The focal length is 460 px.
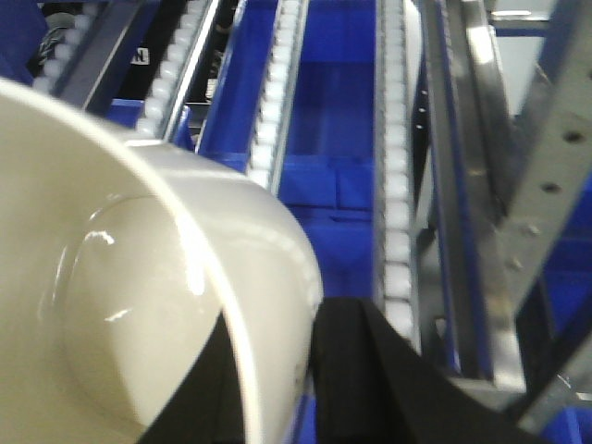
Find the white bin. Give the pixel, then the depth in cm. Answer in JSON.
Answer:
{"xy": [140, 278], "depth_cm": 16.5}

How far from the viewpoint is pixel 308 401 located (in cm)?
10.6

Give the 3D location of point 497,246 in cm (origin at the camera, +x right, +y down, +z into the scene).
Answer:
(17.6, 3.4, 41.0)

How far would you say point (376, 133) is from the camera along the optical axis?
0.536 meters

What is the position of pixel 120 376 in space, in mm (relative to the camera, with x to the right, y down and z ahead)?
(-63, 60, 164)

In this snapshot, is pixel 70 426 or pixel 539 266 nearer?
pixel 70 426

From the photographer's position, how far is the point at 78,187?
151mm

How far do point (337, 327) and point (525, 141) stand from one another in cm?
33.7

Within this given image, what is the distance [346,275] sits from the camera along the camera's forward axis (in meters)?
0.921

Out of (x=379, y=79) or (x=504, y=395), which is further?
(x=379, y=79)

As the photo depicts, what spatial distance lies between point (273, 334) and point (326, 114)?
96.4 cm

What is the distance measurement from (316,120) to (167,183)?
955 mm

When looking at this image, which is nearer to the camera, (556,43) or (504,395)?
(556,43)

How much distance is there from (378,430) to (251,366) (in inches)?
0.96

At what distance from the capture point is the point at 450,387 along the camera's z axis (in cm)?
7.6

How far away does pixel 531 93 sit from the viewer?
0.348 metres

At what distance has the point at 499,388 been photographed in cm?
34.1

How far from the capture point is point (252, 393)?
2.88 inches
